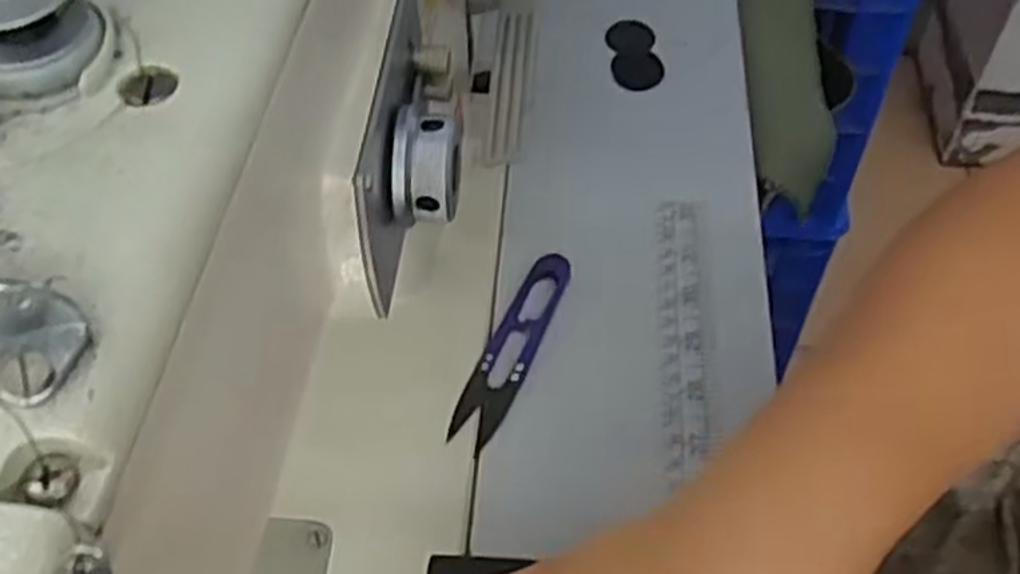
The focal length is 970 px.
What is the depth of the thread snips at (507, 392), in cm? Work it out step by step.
Edge pixels: (569, 263), (475, 452)
Physical size ≈ 9.3 cm
Size in pixels = sqrt((569 - 475)^2 + (452 - 263)^2) = 211 px
Distance from the camera = focal length * physical size / size in pixels = 970 * 9.3 / 211 = 42.8 cm
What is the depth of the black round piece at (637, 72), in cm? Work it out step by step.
Edge pixels: (611, 71), (664, 71)
Physical size ≈ 3.0 cm
Size in pixels = 664 - 611 = 53 px
Distance from the camera = focal length * physical size / size in pixels = 970 * 3.0 / 53 = 54.9 cm
